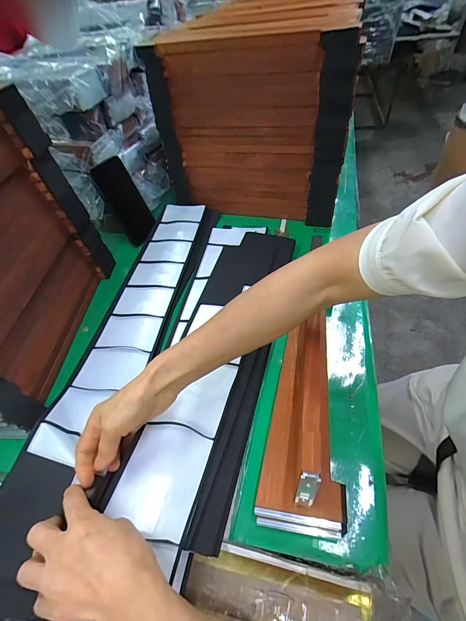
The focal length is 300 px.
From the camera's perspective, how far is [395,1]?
1303mm

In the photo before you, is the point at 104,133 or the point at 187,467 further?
the point at 104,133

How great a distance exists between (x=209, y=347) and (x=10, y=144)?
0.379 m

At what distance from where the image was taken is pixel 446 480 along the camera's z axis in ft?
1.300

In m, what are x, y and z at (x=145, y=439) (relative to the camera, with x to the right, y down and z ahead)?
(-0.103, 0.151, 0.353)

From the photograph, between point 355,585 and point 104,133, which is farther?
point 104,133

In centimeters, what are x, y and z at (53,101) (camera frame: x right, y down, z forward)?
(-30.3, -35.1, 50.6)

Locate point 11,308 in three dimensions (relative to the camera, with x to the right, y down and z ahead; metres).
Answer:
(-0.285, -0.002, 0.387)

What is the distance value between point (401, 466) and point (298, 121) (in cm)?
58.9

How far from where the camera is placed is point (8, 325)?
1.243 feet

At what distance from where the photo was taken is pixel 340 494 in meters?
0.287

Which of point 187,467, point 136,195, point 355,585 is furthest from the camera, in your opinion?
point 136,195

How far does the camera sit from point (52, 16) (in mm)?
1034

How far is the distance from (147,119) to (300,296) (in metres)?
0.610

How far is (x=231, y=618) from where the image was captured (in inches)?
10.20

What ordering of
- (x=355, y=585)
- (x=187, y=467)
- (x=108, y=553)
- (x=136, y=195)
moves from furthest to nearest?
(x=136, y=195) > (x=187, y=467) > (x=355, y=585) > (x=108, y=553)

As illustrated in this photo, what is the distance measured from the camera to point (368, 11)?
1214mm

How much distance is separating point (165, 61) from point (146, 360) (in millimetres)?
485

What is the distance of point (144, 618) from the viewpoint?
19.6 cm

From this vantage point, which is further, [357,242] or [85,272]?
[85,272]

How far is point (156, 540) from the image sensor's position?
0.281 metres

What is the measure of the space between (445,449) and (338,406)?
16.5cm

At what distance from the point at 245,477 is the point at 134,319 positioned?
278mm
